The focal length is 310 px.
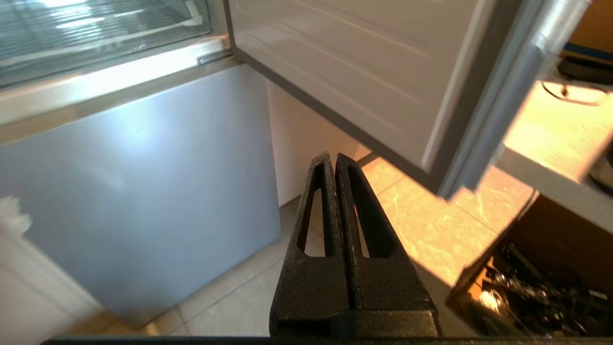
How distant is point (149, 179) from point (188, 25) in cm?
37.3

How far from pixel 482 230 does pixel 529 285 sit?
0.299 metres

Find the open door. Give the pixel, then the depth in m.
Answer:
(345, 57), 0.438 m

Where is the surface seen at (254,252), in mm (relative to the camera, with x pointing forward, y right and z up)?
(1223, -212, -319)

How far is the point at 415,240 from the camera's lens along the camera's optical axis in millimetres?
1297

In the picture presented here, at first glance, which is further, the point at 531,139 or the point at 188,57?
the point at 188,57

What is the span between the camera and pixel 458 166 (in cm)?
37.6

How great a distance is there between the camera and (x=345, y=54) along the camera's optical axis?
17.13 inches

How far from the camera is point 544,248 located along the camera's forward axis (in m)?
1.113

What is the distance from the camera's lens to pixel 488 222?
135.9 centimetres

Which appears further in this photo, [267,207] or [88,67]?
[267,207]

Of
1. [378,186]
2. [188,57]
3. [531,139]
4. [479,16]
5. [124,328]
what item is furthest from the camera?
[378,186]

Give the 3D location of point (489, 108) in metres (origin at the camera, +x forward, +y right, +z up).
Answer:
(0.321, 0.189, 0.066)

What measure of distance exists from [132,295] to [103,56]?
26.50 inches

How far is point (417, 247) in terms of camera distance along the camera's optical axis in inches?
50.03

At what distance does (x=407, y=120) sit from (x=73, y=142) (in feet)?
1.990

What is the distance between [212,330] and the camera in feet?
3.399

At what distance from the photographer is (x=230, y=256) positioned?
3.672 feet
